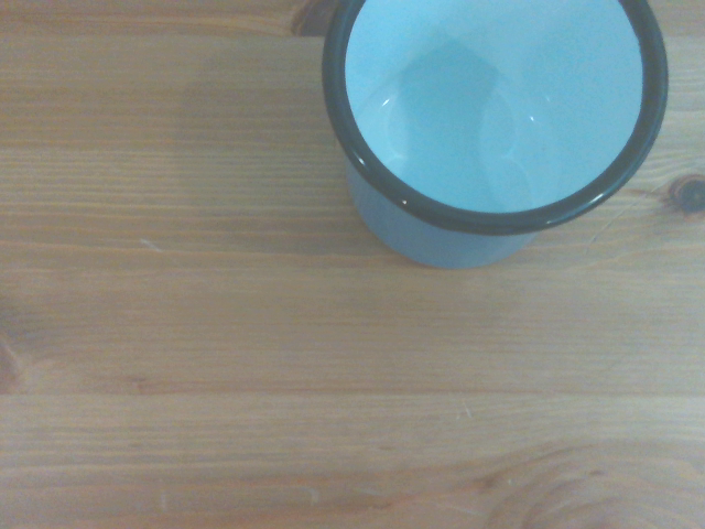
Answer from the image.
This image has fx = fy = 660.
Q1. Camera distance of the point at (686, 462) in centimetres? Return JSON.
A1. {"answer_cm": 23.2}

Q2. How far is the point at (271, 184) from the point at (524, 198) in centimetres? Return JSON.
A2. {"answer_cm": 9.4}

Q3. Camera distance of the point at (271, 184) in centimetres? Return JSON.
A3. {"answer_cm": 25.0}

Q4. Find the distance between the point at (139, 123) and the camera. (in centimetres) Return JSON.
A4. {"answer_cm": 25.4}

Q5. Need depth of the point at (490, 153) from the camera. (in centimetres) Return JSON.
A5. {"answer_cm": 24.9}

